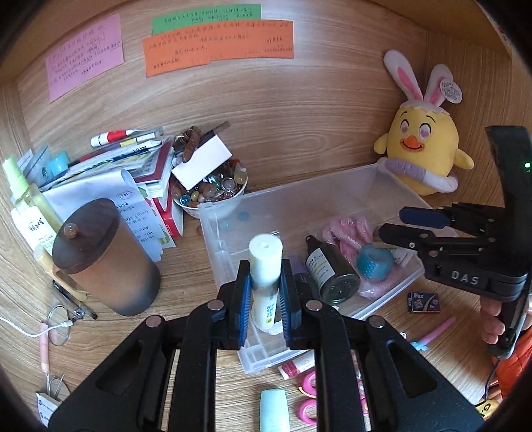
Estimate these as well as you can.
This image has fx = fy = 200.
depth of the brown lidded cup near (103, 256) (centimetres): 12.7
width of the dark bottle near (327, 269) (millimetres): 21
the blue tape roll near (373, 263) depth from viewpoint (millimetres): 175
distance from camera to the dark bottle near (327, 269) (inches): 6.9
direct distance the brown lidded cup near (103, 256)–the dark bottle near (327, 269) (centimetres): 19.6
